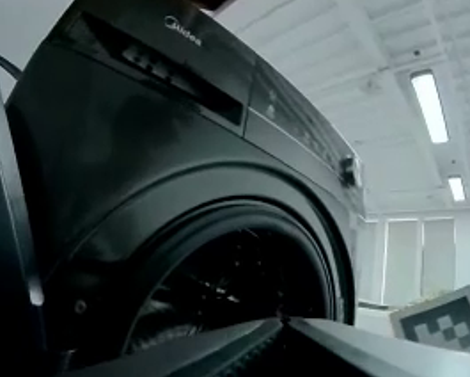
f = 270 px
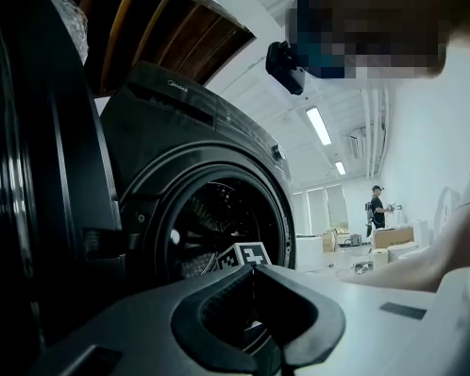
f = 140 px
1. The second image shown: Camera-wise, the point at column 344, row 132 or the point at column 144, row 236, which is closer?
point at column 144, row 236
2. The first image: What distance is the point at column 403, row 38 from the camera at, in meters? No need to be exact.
1.8
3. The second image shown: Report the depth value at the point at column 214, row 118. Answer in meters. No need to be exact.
0.3
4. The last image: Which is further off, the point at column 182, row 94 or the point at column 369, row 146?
point at column 369, row 146
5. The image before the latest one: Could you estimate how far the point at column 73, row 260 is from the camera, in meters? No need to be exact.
0.2
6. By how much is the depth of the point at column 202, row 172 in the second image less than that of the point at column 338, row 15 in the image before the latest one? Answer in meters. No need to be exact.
1.6
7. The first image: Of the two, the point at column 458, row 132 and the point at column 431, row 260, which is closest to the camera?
point at column 458, row 132
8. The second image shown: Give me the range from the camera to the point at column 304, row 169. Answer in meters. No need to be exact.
4.7
